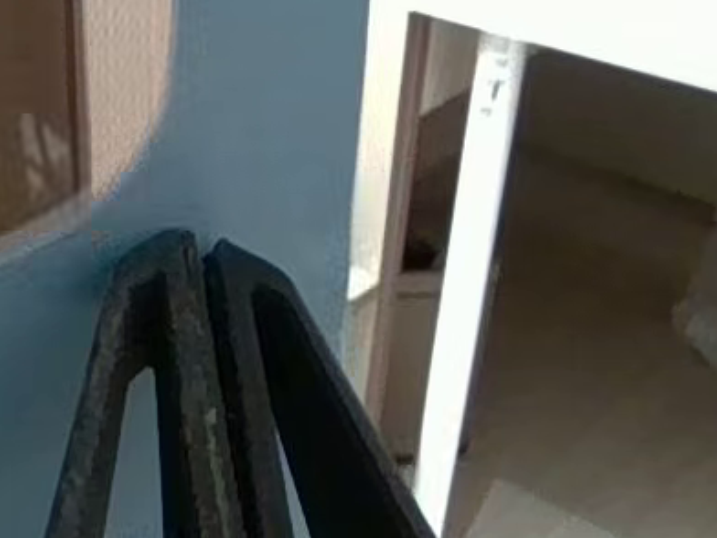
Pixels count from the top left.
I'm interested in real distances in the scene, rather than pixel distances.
How far is the spot at (690, 324) to the spot at (513, 257)?
Around 1.0 ft.
How far is the spot at (697, 240) to the spot at (441, 35)?
Around 3.8 ft.
How far is the spot at (553, 376) to the spot at (578, 436)?
Around 0.4 ft.
How far does the camera sit from the spot at (553, 376)?
Around 5.8 ft.
depth of the spot at (441, 35)
Around 3.5 ft.
What's the depth to the spot at (690, 324)?
Around 6.1 ft.
